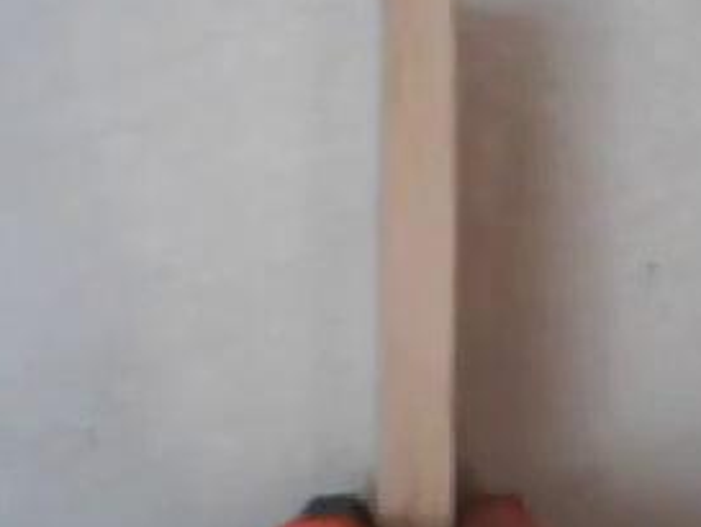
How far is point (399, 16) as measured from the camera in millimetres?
104

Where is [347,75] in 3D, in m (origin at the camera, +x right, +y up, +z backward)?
(0.000, 0.019, -0.126)

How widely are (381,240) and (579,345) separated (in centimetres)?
3.2

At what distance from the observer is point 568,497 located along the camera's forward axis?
0.127m

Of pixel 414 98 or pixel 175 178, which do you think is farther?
pixel 175 178

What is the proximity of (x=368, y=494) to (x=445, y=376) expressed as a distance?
2.5cm

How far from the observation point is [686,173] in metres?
0.127

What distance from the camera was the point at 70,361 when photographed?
0.126 meters

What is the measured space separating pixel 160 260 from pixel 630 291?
1.86 inches

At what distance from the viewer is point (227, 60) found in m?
0.126

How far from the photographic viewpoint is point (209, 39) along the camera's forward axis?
0.413 ft

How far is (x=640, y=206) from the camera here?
127 mm

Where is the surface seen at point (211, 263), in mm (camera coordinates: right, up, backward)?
(-14, 0, -126)

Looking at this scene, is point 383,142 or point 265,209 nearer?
point 383,142

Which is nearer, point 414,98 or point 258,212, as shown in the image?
point 414,98

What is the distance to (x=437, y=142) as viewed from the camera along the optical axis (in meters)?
0.104

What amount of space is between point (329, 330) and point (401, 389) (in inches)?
0.87

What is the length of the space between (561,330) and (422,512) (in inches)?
1.18

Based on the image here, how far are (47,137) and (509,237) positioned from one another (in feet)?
0.153

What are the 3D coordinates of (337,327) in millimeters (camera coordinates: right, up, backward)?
(-1, -6, -126)

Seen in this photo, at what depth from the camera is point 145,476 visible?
0.126 metres
